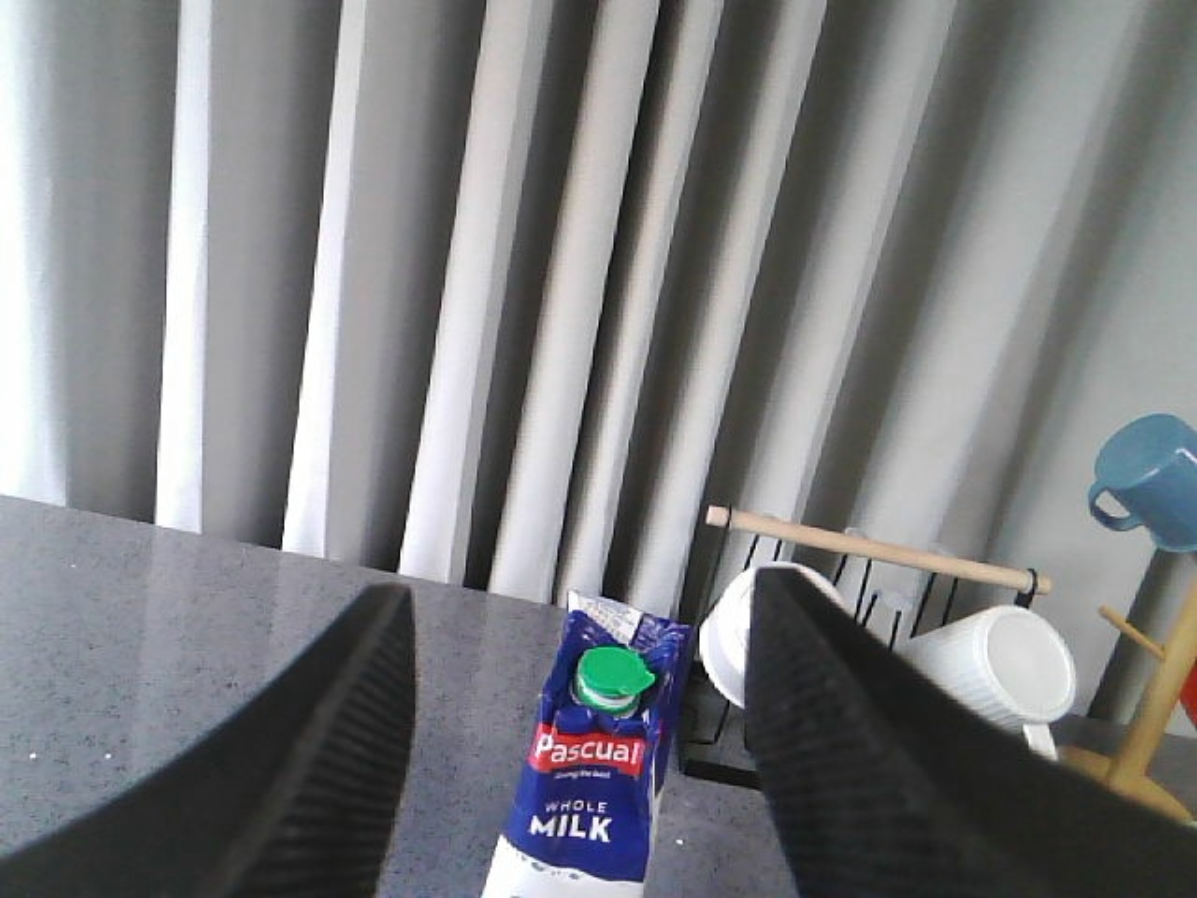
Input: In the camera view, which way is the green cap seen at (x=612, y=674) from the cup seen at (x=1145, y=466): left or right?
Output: left
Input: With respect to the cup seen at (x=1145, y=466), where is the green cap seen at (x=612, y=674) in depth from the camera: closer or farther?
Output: closer
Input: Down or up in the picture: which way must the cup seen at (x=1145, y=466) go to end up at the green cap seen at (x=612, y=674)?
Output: down
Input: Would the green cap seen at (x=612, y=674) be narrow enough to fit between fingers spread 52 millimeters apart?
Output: yes
